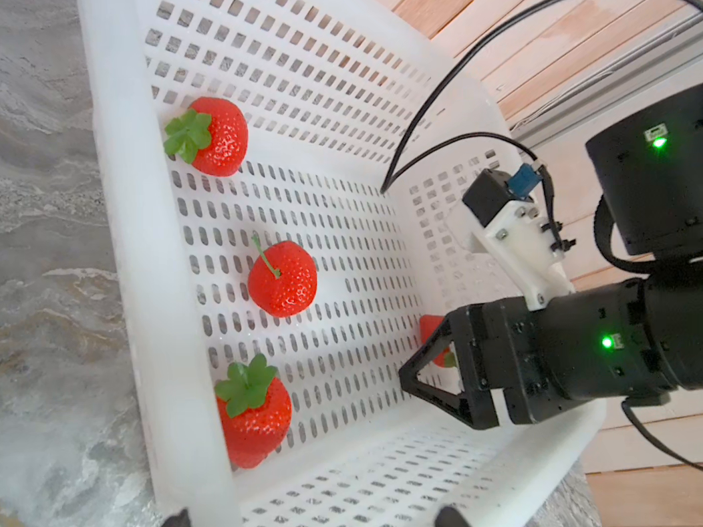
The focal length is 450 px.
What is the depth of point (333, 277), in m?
0.310
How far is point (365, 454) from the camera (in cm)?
27.0
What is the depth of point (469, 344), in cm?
25.0
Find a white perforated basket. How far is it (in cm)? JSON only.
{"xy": [210, 10], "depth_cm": 20.8}
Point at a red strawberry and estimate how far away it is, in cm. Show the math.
Pixel: (281, 277)
Endpoints: (279, 316), (287, 241)
Size in pixels = sqrt((287 - 279)^2 + (316 - 241)^2) = 75 px
True size: about 3.8 cm
Depth = focal length * true size / size in pixels = 450 * 3.8 / 75 = 22.8 cm
